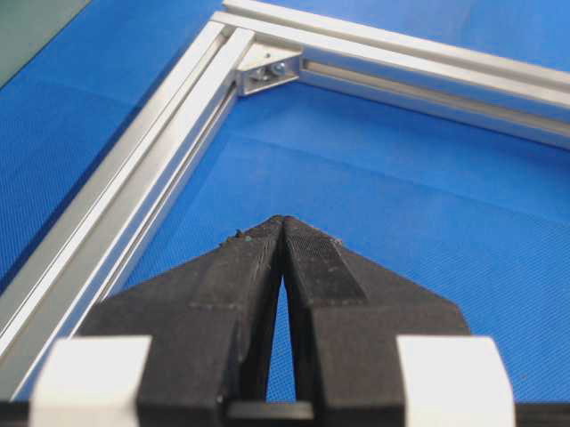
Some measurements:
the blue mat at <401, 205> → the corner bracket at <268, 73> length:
0.113 meters
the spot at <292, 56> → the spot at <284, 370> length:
0.184 meters
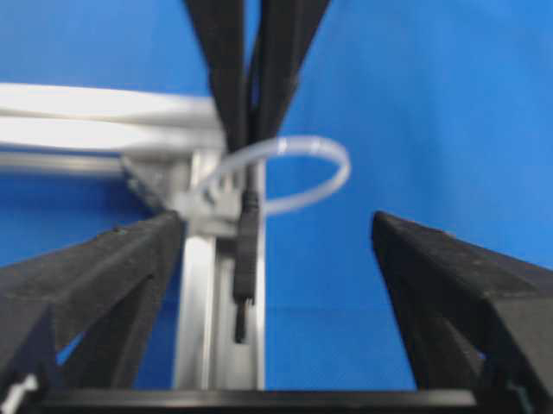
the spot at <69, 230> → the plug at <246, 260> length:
0.103 meters
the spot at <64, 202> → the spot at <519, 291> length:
0.199 meters
